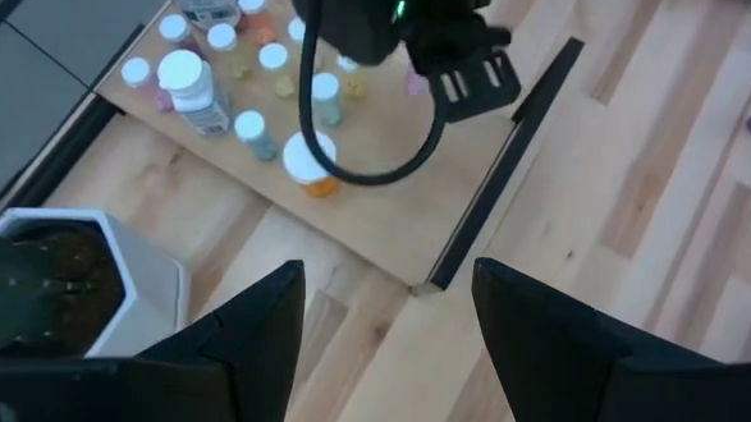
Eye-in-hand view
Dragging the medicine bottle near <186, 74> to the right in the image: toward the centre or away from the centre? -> toward the centre
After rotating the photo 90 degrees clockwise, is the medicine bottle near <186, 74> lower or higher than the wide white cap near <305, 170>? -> higher
